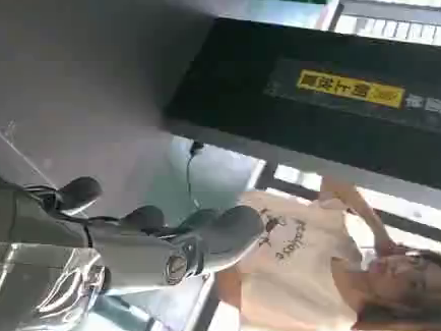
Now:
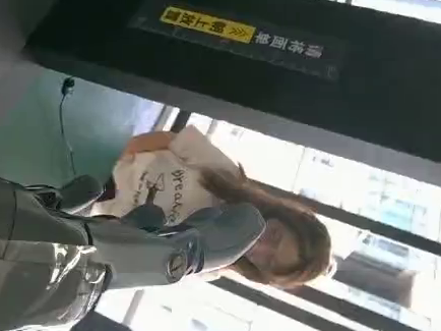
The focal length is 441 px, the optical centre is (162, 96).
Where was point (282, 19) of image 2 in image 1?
[435, 78]
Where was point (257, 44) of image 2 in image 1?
[409, 108]
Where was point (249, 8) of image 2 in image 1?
[391, 67]
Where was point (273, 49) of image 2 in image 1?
[429, 113]
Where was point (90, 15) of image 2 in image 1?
[222, 83]
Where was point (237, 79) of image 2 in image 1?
[391, 149]
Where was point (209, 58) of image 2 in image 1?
[356, 126]
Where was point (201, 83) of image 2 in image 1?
[351, 154]
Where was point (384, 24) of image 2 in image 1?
out of view
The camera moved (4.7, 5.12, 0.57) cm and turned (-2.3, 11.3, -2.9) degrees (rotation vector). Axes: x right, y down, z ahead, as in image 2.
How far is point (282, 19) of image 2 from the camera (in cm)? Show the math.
Same point in image 1: (435, 78)
Lens distortion: small
With the camera's turn undone = (435, 78) rotated by (2.3, -11.3, 2.9) degrees = (328, 73)
Shift in y = 73 - 19 = 54 px
Pixels from centre = 73 - 96 = -23 px
Depth = (focal length * move down - pixels from centre * move ahead) / shift = (441 * 5.12 - (-23) * 0.57) / 54 = (2257.92 - (-13.11)) / 54 = 2271.03 / 54 = 42.1 cm
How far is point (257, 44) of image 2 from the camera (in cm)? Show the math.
Same point in image 1: (409, 108)
Lens distortion: small
With the camera's turn undone = (409, 108) rotated by (2.3, -11.3, 2.9) degrees = (304, 99)
Shift in y = 99 - 44 = 55 px
Pixels from centre = 99 - 96 = 3 px
Depth = (focal length * move down - pixels from centre * move ahead) / shift = (441 * 5.12 - 3 * 0.57) / 55 = (2257.92 - 1.71) / 55 = 2256.21 / 55 = 41.0 cm
